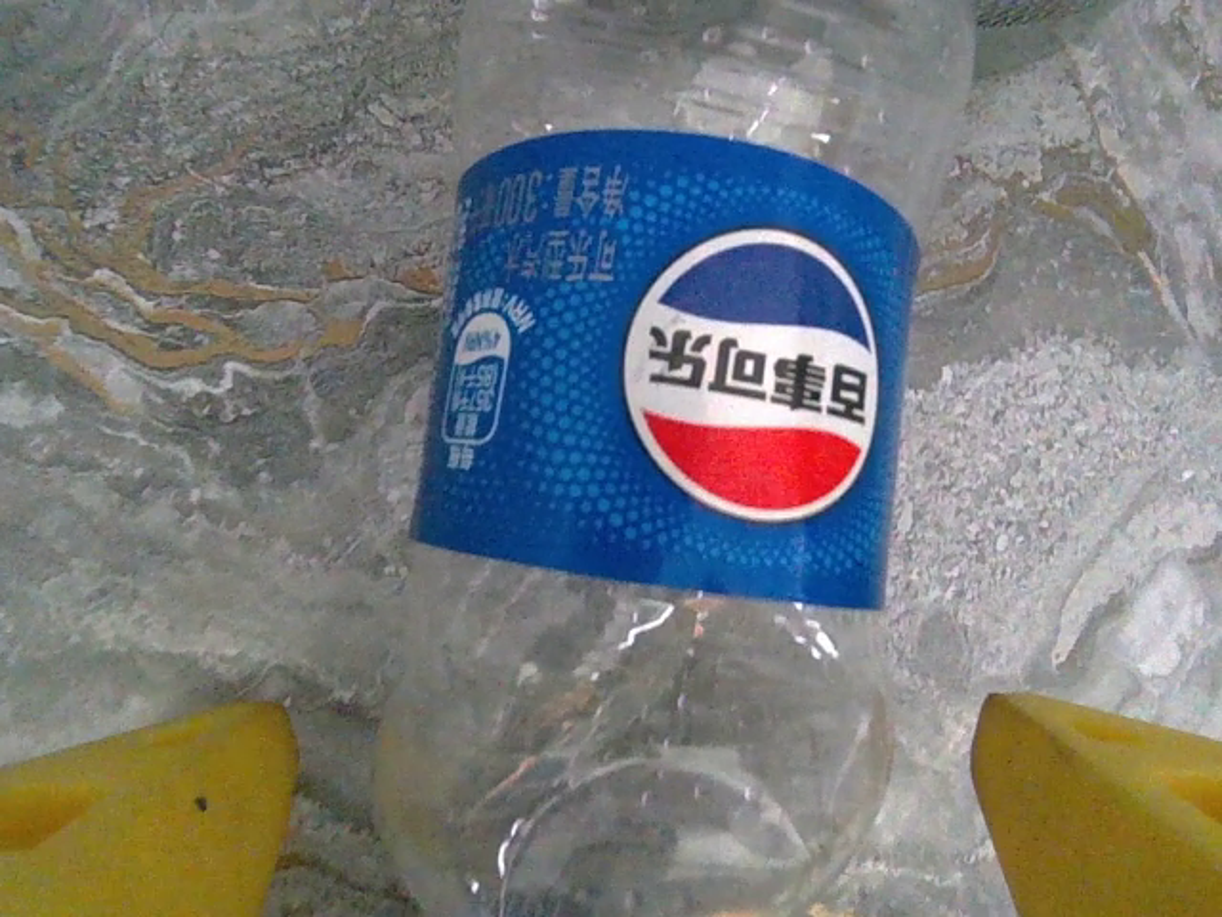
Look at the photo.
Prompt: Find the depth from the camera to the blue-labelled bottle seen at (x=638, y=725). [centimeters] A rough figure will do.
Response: 7 centimeters

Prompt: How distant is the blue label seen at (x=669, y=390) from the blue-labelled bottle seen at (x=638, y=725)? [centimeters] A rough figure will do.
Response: 3 centimeters

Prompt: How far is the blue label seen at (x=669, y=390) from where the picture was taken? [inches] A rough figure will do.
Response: 3 inches

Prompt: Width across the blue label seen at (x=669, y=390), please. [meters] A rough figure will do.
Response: 0.05 meters

